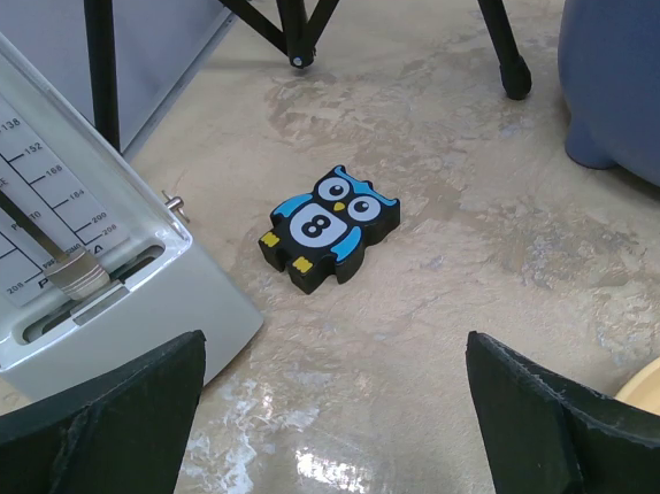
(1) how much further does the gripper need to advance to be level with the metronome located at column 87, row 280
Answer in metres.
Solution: 0.02 meters
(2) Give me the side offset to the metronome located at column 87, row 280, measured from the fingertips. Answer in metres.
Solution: 0.09 meters to the left
